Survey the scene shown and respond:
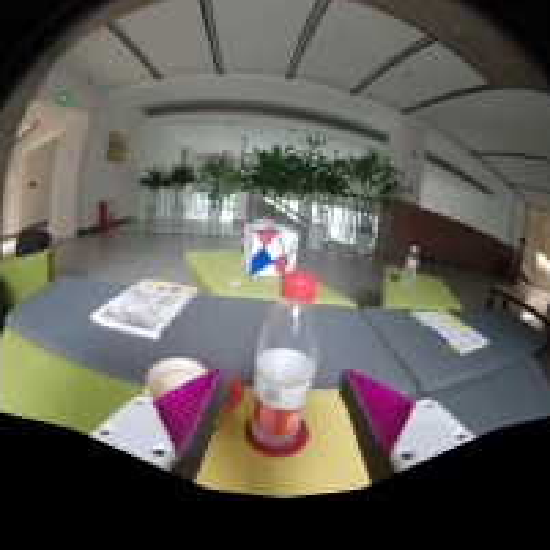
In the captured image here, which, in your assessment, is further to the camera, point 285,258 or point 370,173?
point 370,173

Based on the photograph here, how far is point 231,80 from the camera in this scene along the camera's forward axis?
10.413 feet

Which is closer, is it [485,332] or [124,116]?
[485,332]

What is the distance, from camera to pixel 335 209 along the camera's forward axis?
5.244 m

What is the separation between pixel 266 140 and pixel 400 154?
431.3cm

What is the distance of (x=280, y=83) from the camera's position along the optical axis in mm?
3242

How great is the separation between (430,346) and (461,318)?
1.461ft

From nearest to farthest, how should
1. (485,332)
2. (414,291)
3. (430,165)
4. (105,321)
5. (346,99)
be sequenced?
(105,321), (485,332), (414,291), (346,99), (430,165)

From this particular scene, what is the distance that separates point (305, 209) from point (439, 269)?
10.637ft

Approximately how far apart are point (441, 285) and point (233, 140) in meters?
7.370

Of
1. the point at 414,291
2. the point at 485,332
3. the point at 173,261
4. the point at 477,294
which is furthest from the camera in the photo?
the point at 477,294

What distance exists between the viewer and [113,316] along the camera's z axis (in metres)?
0.555

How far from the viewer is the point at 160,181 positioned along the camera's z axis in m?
5.338

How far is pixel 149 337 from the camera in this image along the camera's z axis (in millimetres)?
523

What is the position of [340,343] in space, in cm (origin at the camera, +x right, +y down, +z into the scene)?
(17.9, 18.7, 62.0)

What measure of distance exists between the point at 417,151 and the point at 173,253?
15.719 feet

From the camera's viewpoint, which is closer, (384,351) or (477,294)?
(384,351)

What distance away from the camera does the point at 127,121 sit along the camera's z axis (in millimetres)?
3758

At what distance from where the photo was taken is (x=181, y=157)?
7125mm

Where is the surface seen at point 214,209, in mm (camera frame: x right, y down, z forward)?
(-1552, -1688, 5868)

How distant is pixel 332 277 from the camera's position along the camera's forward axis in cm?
266.7

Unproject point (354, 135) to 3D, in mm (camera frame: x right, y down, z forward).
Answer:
(1973, -3575, 5099)

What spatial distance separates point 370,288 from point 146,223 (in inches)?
204.30
